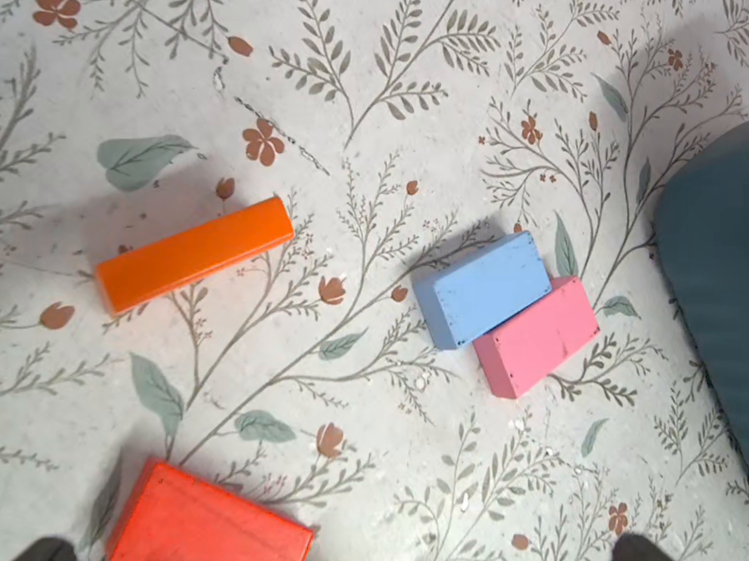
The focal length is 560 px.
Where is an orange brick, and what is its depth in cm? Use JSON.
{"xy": [191, 255], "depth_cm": 17.7}
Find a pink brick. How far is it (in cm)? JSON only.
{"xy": [539, 337], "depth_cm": 25.2}
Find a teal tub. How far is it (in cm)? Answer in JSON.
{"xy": [746, 359], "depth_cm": 29.0}
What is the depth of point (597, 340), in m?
0.290
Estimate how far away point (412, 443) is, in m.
0.234
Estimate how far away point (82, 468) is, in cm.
18.2
